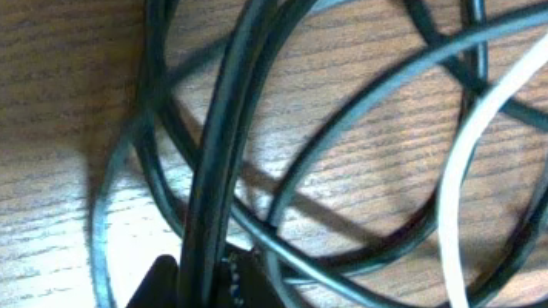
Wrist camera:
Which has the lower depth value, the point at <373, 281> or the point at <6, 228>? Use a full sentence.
Between the point at <6, 228> and the point at <373, 281>, the nearer to the camera turns out to be the point at <6, 228>.
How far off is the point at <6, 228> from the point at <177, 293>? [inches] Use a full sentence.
Between the point at <177, 293> and the point at <6, 228>, the distance is 2.3 inches.
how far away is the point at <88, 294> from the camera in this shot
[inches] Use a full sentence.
The point at <88, 294> appears at a camera distance of 5.0 inches.
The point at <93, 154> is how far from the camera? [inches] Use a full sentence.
The estimated depth of the point at <93, 154> from the camera is 4.6 inches.
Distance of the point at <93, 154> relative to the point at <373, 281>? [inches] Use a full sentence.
The direct distance between the point at <373, 281> and the point at <93, 154> works out to 3.5 inches.
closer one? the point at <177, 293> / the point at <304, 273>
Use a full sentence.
Weighing the point at <177, 293> against the point at <304, 273> for camera distance, the nearer is the point at <177, 293>.
